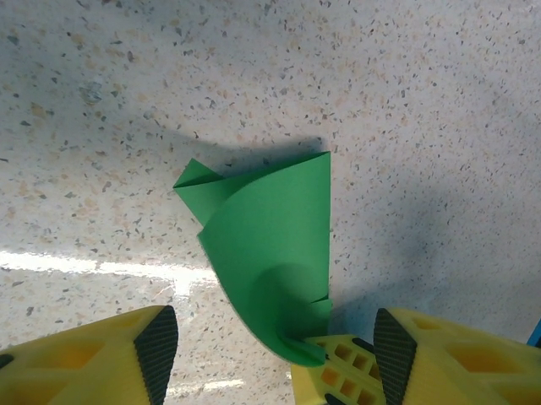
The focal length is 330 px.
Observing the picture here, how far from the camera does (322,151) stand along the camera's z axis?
7.20 inches

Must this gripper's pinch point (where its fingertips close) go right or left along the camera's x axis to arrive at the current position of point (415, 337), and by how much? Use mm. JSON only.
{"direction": "right", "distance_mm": 29}

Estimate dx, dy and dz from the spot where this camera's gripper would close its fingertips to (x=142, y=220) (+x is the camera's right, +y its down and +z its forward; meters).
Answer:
(-0.059, -0.026, 0.054)

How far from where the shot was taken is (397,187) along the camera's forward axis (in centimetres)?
22.6

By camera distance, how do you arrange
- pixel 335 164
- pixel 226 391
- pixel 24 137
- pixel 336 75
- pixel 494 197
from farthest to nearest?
pixel 494 197, pixel 226 391, pixel 335 164, pixel 336 75, pixel 24 137

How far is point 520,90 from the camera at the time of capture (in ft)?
0.84

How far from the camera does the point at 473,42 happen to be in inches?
8.35

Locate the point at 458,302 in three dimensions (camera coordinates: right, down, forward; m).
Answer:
(0.196, 0.105, 0.339)

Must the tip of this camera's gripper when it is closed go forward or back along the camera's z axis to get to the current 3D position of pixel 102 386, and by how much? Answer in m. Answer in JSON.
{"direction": "back", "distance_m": 0.037}

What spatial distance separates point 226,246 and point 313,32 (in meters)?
0.11

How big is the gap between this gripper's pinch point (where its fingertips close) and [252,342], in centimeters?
13.0

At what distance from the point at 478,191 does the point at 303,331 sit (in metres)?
0.19

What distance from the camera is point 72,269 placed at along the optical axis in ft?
0.46

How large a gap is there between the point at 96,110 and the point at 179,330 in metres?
0.12

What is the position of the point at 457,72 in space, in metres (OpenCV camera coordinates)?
(0.124, -0.085, 0.215)

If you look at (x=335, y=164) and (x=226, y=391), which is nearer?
(x=335, y=164)

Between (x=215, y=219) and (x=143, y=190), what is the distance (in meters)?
0.04

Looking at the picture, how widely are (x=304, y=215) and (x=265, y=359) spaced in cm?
10.8

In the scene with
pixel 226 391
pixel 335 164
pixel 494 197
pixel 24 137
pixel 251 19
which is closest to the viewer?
pixel 24 137

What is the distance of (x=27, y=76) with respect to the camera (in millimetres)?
111

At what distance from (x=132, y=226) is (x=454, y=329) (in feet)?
0.42

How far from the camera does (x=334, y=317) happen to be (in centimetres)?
24.2

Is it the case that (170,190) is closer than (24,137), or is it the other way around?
(24,137)

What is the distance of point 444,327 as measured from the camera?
0.242 ft

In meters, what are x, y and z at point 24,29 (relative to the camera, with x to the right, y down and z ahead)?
(-0.080, -0.056, 0.106)

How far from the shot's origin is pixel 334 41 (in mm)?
163

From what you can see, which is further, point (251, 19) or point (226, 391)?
point (226, 391)
